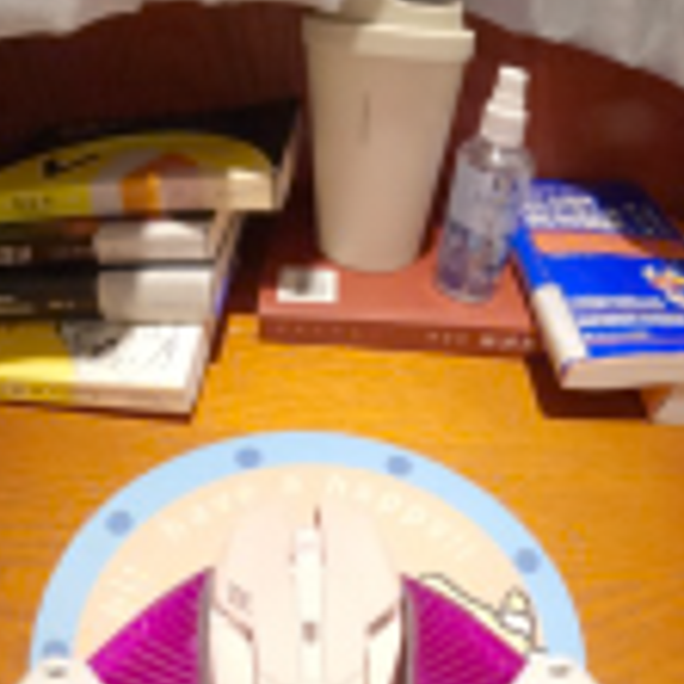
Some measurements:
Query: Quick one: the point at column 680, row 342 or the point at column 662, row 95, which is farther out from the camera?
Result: the point at column 662, row 95
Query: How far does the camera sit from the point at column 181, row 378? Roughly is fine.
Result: 25 centimetres
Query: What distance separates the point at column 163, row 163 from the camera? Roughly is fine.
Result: 28 centimetres
